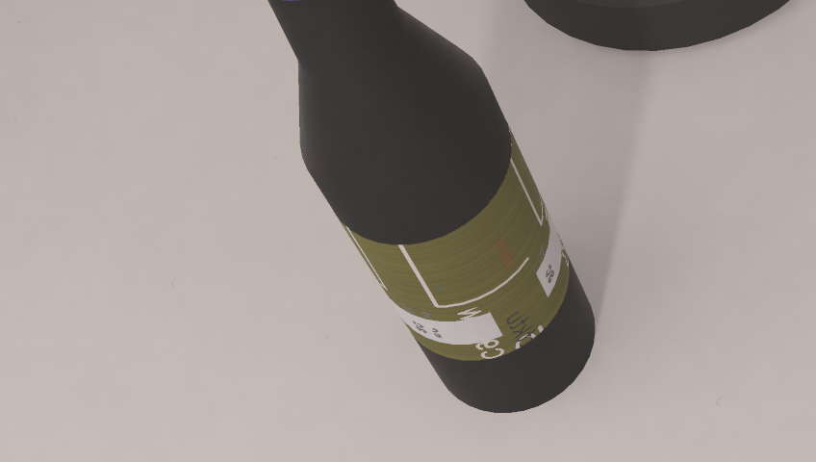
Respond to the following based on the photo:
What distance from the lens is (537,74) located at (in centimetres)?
71.2

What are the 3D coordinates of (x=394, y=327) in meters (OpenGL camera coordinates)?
(-0.005, -0.036, -0.671)

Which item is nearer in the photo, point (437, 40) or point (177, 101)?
point (437, 40)

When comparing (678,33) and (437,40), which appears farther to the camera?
(678,33)

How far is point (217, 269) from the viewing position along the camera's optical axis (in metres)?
0.71

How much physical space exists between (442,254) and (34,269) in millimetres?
249

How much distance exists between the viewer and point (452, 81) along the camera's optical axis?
0.52m

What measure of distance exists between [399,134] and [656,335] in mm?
164

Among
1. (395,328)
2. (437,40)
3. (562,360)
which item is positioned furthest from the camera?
(395,328)

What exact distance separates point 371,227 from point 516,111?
0.18 m

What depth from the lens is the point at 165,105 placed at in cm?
76.4

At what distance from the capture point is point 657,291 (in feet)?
2.12

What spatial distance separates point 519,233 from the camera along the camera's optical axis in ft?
1.85

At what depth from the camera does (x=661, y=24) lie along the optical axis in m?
0.68

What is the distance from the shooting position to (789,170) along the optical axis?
2.146 ft

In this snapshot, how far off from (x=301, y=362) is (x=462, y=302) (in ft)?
0.39

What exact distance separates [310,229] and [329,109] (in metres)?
0.20

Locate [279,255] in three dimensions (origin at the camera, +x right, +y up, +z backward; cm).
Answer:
(-5.0, -0.9, -70.5)

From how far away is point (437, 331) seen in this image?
1.946ft

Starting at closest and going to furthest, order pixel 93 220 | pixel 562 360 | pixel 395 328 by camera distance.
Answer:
pixel 562 360 → pixel 395 328 → pixel 93 220

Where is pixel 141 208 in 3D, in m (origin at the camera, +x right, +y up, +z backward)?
(-0.108, 0.009, -0.739)

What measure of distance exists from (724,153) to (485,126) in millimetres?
166

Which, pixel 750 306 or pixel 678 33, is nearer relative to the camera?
pixel 750 306
